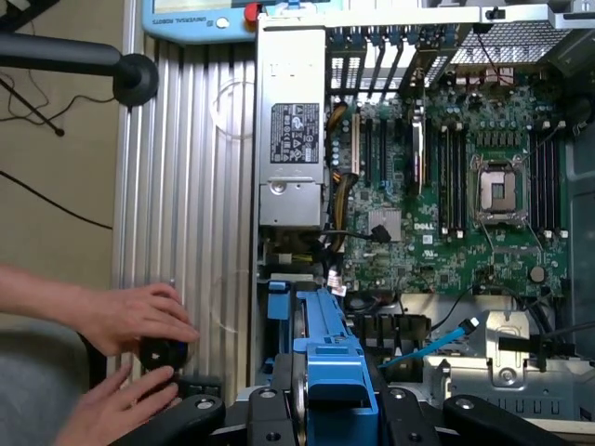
Is the point at (414, 62) farther from the camera than the point at (138, 351), or is it the other way around? Return JSON.
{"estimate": "point at (138, 351)"}

Between the point at (515, 128) and the point at (138, 351), what's the distance? I need it in centimeters. No need to be exact. Return JSON.
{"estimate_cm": 62}

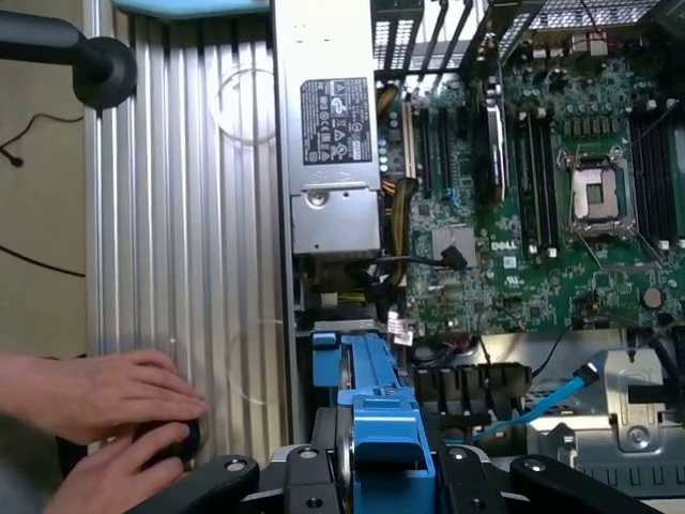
Is the point at (35, 226) farther from the camera than the point at (665, 51), or is it the other way around? Return JSON.
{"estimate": "point at (35, 226)"}

Between the point at (665, 51) and the point at (306, 286), what's the distance? I need it in centimeters. No need to be exact. Return JSON.
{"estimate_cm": 47}

